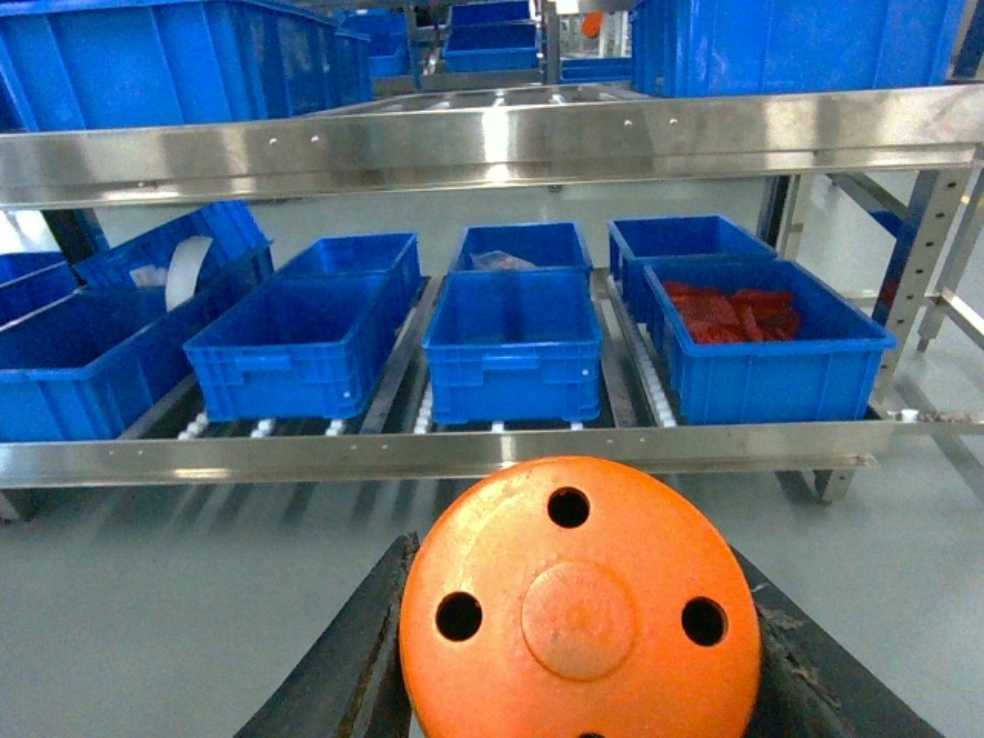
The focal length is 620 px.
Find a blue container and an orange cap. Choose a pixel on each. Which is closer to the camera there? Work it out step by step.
Blue container: at (534, 375), depth ~ 112.8 cm
Orange cap: at (578, 606), depth ~ 7.0 cm
Compare the depths: 7.0 < 112.8
Closer: orange cap
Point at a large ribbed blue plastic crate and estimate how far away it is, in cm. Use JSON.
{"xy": [83, 62], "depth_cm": 79.9}
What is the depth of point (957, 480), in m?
1.43
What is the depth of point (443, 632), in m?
0.07
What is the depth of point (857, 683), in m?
0.07
